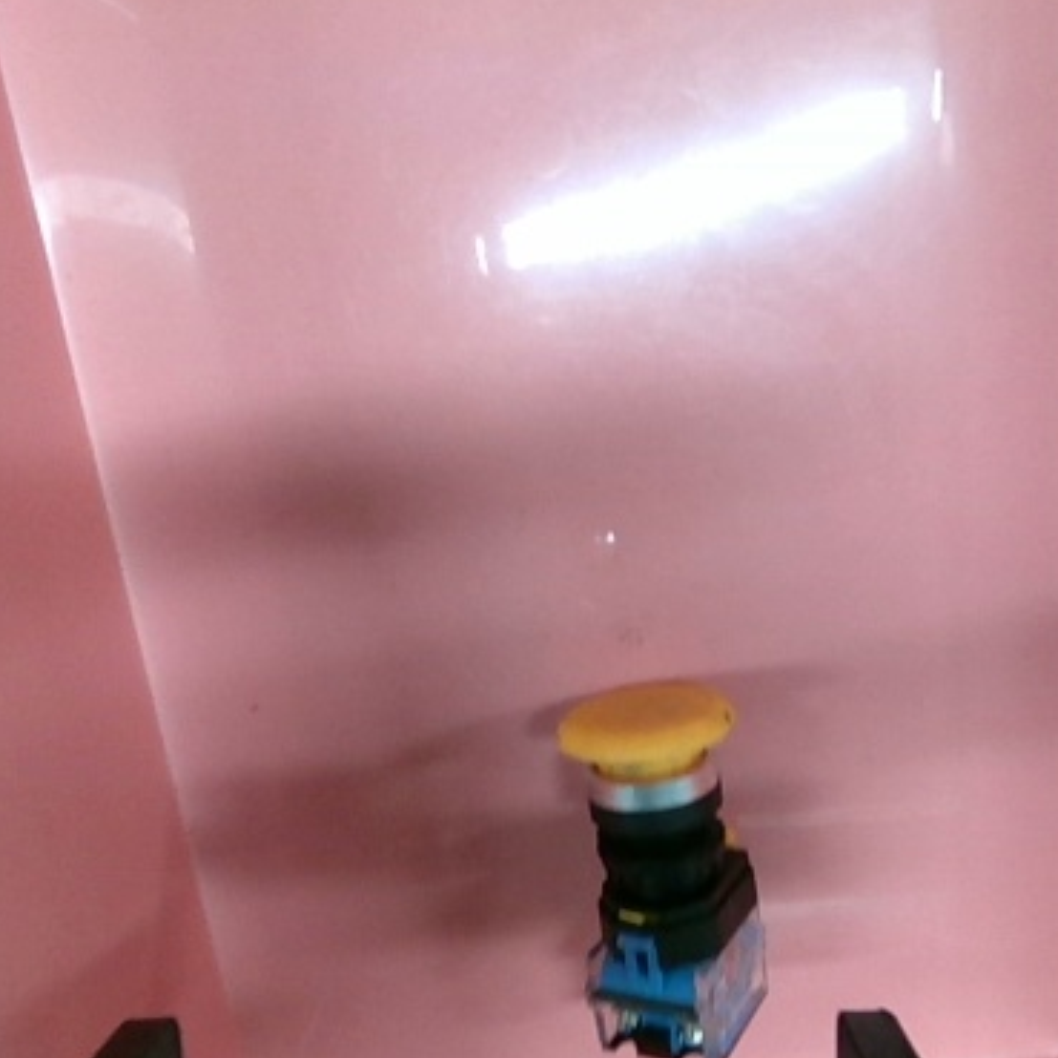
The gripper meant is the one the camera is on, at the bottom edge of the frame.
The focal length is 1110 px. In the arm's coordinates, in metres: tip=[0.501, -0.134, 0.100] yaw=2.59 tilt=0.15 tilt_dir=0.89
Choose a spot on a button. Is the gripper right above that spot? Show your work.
Button: pixel (660, 858)
Going straight down, the gripper lands at: (545, 759)
Gap right in the image: about 0.026 m
Gap up in the image: about -0.010 m
Image right, in the arm's axes = (cos(yaw), sin(yaw)) = (cos(2.59), sin(2.59)) = (-0.852, 0.524)
Image up, in the arm's axes = (-sin(yaw), cos(yaw)) = (-0.524, -0.852)
Move = gap right * image right + gap up * image up = 0.026 * (-0.852, 0.524) + (-0.010) * (-0.524, -0.852) = (-0.017, 0.022) m
Goal = tip + move = (0.501, -0.134) + (-0.017, 0.022) = (0.484, -0.112) m
Length of the move = sqrt((-0.017)^2 + 0.022^2) = 0.028 m
Lined up (within 0.02 m)? 0.028 >= 0.02, so no
